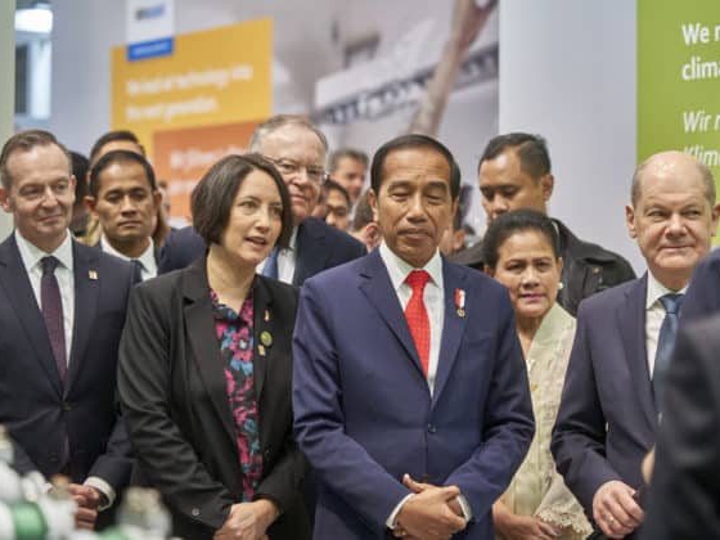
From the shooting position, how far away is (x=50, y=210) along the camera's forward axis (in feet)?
12.1

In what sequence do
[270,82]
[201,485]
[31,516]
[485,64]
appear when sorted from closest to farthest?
[31,516] → [201,485] → [485,64] → [270,82]

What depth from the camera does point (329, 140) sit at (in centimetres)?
770

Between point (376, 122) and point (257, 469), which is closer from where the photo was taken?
point (257, 469)

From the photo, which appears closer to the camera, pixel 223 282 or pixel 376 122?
pixel 223 282

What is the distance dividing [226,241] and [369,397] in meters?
0.73

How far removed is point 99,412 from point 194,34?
527 cm

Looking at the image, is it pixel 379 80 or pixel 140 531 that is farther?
pixel 379 80

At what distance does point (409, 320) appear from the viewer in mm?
3176

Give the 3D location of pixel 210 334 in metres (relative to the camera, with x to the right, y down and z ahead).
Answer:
(-0.42, 0.18, 3.35)

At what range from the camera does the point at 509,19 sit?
17.9 ft

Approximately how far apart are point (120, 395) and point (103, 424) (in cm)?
29

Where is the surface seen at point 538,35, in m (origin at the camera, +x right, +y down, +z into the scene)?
(0.81, -1.06, 5.35)

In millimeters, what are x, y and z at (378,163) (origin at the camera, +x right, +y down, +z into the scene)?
(53, -299, 3334)

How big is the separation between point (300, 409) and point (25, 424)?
3.02 feet

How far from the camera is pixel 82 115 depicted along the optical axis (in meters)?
9.04

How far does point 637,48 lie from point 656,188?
79.9 inches

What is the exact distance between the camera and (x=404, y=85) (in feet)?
23.5

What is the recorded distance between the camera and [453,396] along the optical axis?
3.08m

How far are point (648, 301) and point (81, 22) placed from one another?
21.9 ft

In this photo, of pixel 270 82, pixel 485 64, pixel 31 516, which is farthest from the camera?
pixel 270 82

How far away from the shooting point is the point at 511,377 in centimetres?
322

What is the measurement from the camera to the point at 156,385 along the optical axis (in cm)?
333
